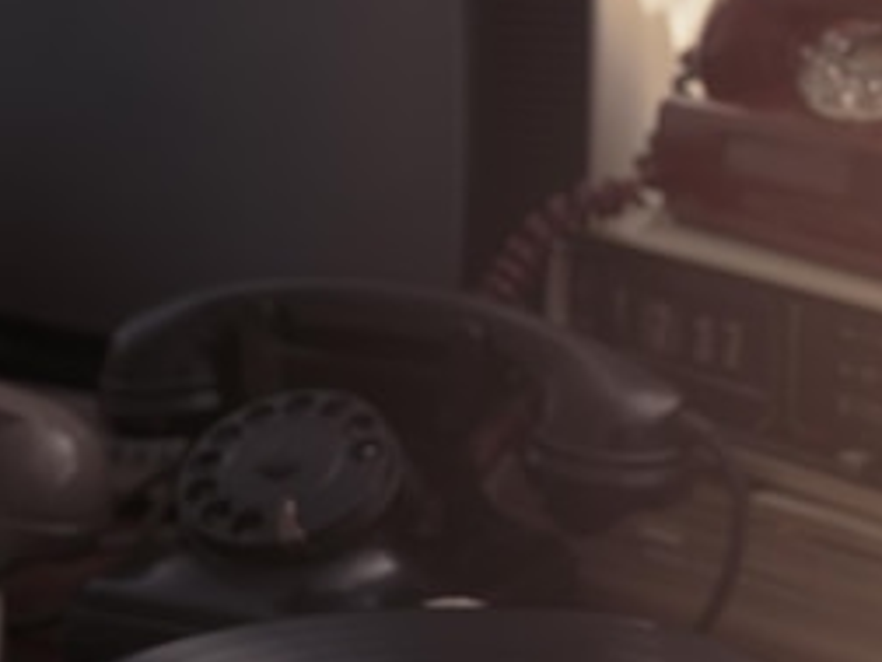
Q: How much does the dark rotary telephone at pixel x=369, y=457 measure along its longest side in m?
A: Around 0.26 m
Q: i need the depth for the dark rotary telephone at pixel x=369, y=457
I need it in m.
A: Around 2.05 m
